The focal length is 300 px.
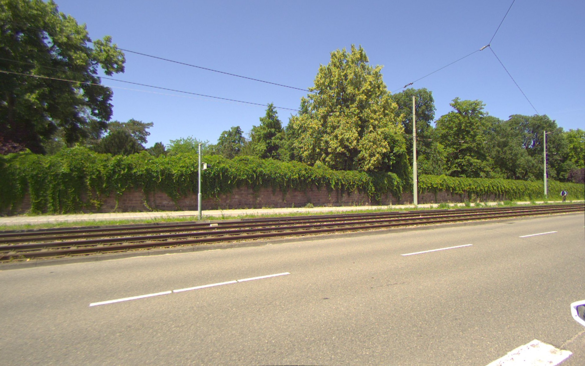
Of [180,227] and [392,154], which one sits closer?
[180,227]

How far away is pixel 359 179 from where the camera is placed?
1050 inches

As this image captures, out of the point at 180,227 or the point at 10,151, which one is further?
the point at 10,151

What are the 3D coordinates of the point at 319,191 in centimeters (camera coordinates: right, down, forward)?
(207, 47, 2480)

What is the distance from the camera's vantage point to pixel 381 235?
9.86m

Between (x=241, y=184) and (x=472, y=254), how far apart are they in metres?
16.4

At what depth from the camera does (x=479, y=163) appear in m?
40.3

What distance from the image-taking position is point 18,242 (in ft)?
25.9

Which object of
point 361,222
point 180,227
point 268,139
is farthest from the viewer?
point 268,139

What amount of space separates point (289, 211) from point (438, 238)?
9.65m

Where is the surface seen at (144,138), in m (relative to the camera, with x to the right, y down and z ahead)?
(-36.40, -10.82, 72.59)

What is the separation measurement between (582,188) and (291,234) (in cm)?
7219

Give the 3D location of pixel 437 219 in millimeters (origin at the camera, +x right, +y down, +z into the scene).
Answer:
(7244, 1661, 15182)

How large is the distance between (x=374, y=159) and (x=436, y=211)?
7.97 metres

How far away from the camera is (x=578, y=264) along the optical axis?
5894mm

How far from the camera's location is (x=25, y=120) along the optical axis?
18753mm

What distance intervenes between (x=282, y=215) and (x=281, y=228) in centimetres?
473

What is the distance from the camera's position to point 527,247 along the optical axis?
7.67 meters

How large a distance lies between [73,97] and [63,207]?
617cm

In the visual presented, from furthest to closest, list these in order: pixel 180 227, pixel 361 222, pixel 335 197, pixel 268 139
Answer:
1. pixel 268 139
2. pixel 335 197
3. pixel 361 222
4. pixel 180 227

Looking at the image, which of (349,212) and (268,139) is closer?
(349,212)

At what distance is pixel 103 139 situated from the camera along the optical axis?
46161 mm

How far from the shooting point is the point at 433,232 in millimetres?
10463
